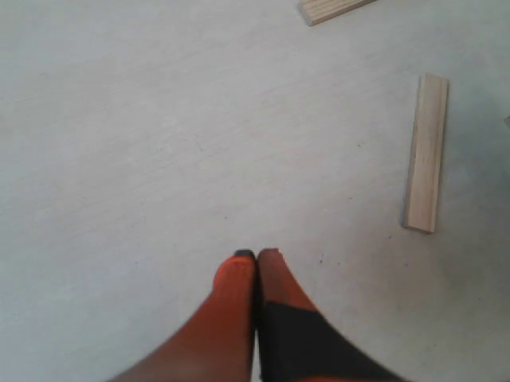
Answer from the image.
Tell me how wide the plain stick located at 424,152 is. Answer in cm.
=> 1.9 centimetres
